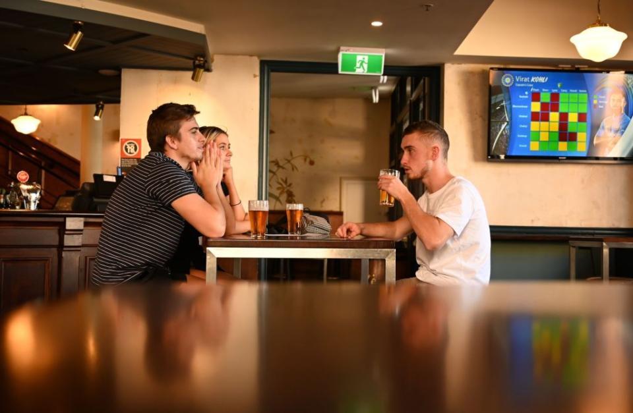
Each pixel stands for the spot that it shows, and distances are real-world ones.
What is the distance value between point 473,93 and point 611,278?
2.31 meters

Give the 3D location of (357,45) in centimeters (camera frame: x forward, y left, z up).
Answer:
(576, -38, 149)

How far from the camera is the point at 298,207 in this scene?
8.99 feet

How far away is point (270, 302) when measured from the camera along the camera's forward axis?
0.32 meters

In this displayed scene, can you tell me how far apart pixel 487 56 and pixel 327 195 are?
4.61 m

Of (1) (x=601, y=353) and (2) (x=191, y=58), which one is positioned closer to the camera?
(1) (x=601, y=353)

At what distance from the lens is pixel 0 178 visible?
27.9 feet

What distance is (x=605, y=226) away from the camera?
20.0 feet

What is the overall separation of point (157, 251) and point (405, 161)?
1.24 m

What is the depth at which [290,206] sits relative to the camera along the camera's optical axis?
2.74 m

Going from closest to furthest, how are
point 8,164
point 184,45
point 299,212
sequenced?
1. point 299,212
2. point 184,45
3. point 8,164

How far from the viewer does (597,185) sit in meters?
6.11

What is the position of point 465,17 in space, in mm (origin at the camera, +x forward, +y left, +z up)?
(4887, -1161, 1478)

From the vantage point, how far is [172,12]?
5.00 metres

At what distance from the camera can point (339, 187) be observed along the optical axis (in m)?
10.1

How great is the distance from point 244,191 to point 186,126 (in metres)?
3.34

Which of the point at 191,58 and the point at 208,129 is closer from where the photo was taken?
the point at 208,129

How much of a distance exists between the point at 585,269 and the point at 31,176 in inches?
291

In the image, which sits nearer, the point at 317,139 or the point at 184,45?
the point at 184,45

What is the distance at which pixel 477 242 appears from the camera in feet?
9.04

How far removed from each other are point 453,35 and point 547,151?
60.1 inches

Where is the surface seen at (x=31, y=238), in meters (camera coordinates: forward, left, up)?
(3.80, 1.73, -0.20)

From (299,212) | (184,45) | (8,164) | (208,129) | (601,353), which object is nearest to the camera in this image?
(601,353)
